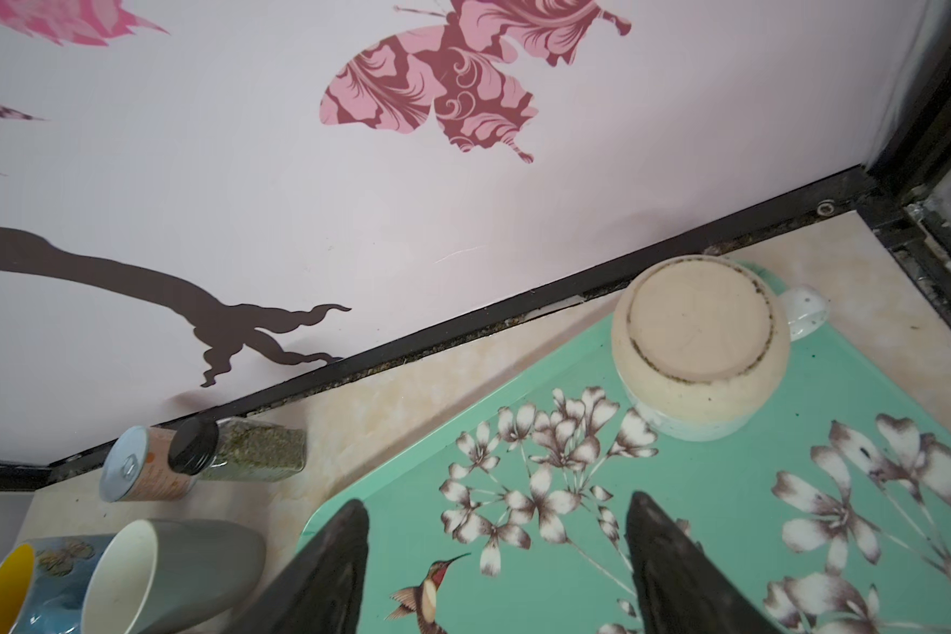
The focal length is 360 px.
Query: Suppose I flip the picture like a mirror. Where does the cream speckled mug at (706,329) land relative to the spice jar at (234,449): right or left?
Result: Left.
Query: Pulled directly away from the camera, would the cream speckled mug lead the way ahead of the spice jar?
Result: No.
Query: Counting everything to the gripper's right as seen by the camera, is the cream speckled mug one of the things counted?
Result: Yes.
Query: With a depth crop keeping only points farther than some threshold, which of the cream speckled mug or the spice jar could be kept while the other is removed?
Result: The spice jar.
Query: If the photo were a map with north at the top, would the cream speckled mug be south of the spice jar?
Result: No.
